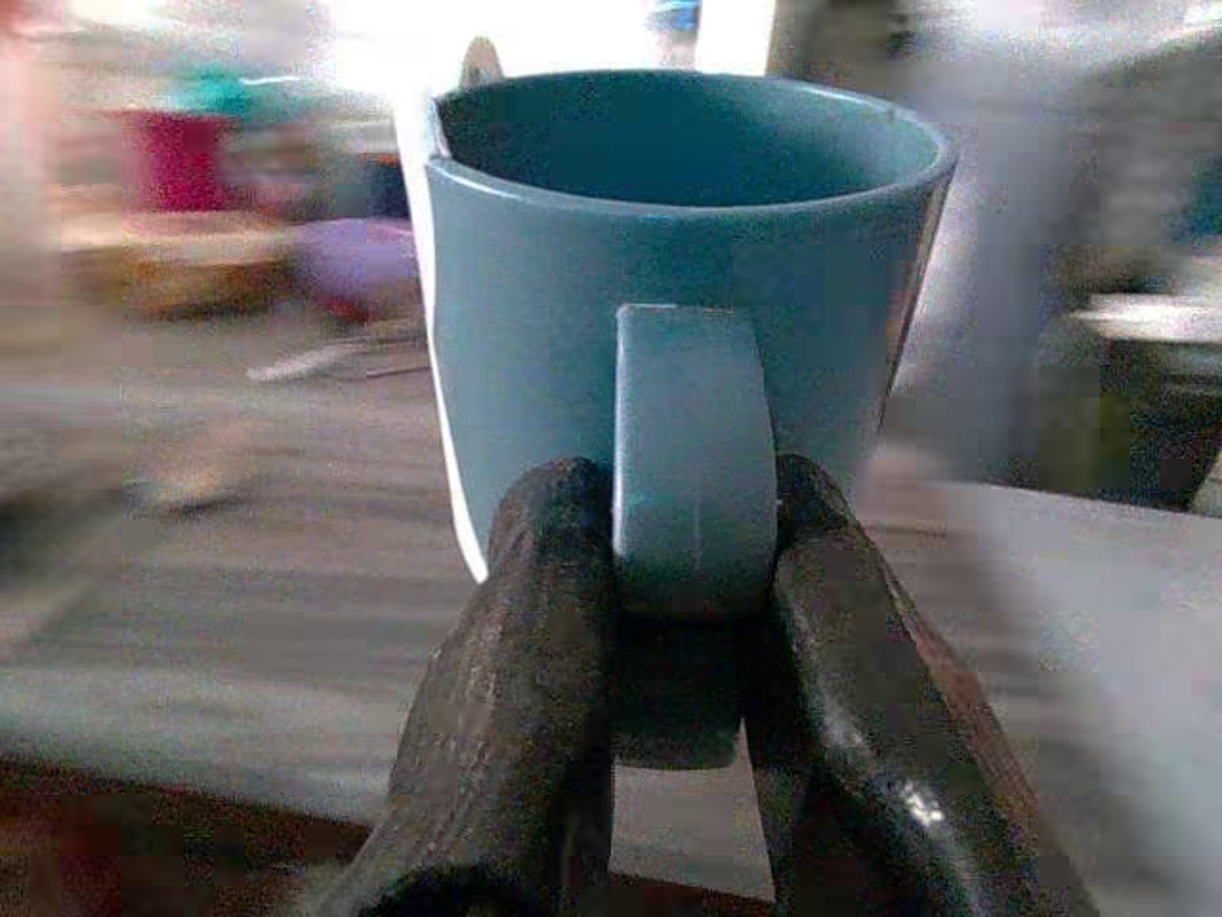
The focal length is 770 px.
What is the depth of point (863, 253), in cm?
9.0
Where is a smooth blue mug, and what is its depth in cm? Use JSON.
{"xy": [678, 308], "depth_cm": 8.4}
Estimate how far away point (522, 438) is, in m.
0.103
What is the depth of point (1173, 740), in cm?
26.3
